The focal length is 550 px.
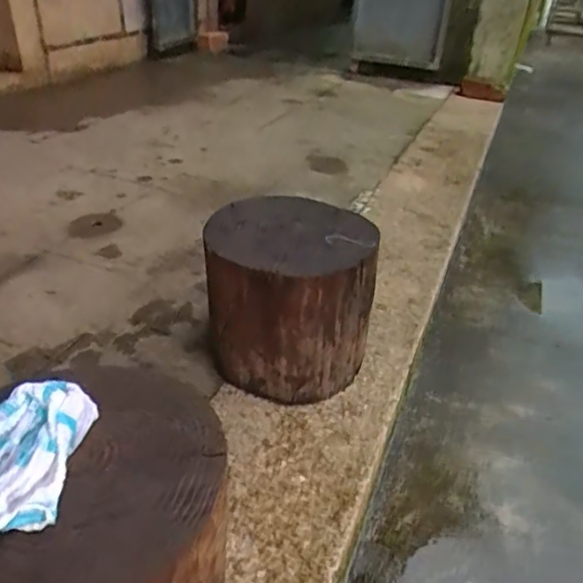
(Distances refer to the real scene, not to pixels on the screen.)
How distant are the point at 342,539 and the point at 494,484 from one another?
339 millimetres

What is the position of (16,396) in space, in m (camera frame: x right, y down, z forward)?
(-0.232, 0.088, 0.460)

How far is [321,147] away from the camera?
2224mm

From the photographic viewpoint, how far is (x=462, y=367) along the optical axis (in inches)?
44.16

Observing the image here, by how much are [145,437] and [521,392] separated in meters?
0.828

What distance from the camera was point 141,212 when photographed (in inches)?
59.34

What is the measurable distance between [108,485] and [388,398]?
55.4 centimetres

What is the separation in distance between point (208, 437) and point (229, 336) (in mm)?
390

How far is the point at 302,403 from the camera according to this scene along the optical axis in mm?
880

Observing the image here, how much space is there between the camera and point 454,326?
1.269 m

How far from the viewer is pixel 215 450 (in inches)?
19.08

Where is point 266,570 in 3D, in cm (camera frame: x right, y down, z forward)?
(-3.0, 33.1, 64.8)

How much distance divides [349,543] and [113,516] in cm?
37.2

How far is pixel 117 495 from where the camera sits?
1.447 feet

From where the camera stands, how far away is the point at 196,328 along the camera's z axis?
103.9 cm

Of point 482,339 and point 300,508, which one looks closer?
point 300,508

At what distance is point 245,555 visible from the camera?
66.2 cm

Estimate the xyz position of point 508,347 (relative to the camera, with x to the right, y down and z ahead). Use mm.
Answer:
(461, 119, 1160)

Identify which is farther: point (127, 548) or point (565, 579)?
point (565, 579)

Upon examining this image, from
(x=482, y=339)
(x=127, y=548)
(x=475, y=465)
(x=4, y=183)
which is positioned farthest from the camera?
(x=4, y=183)

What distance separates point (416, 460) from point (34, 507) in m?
0.669

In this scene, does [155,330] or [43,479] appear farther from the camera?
[155,330]

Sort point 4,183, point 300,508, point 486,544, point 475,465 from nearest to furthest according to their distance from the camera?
point 300,508 → point 486,544 → point 475,465 → point 4,183
